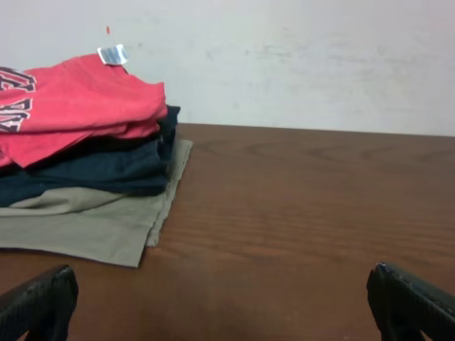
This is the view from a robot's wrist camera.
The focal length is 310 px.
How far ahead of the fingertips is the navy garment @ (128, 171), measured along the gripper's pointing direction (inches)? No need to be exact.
9 inches
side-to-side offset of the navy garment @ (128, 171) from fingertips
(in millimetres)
106 millimetres left
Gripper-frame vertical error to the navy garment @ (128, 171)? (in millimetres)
77 millimetres down
